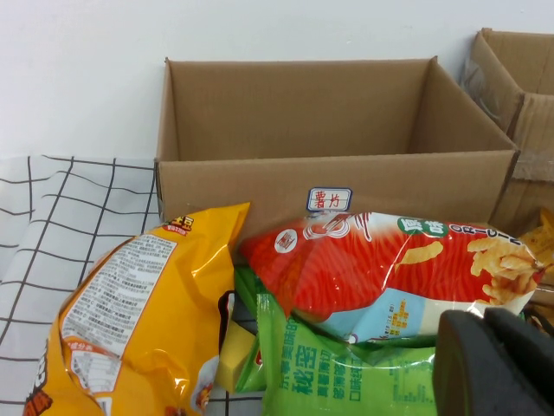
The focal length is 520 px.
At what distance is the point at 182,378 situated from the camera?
346mm

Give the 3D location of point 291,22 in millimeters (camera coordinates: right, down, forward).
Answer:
(19, -212, 578)

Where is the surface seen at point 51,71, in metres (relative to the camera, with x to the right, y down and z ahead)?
(-0.248, -0.160, 0.589)

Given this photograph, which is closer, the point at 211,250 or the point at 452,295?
the point at 452,295

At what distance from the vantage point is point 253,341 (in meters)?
0.421

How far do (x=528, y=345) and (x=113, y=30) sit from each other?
566 mm

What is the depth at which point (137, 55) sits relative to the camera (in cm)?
58.6

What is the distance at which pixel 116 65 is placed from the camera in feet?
1.938

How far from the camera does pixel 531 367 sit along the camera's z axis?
89 mm

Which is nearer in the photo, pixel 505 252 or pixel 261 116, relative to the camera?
pixel 505 252

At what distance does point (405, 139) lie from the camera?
2.180 ft

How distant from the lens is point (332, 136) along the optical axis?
652 millimetres

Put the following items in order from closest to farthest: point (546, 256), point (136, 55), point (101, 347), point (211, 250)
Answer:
point (101, 347) < point (211, 250) < point (546, 256) < point (136, 55)

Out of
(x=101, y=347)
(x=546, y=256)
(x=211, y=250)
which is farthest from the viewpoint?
(x=546, y=256)

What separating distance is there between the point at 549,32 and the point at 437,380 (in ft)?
2.071

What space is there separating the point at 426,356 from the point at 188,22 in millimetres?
422

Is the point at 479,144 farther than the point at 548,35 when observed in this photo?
No

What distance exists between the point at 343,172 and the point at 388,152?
10.26 inches

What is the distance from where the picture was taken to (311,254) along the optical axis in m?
0.337

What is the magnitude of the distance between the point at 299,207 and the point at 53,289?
250 mm

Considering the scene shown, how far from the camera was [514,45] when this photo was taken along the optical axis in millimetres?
594

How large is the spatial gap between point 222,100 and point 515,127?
312 mm

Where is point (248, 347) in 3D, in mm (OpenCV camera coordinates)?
(-20, 106, 418)
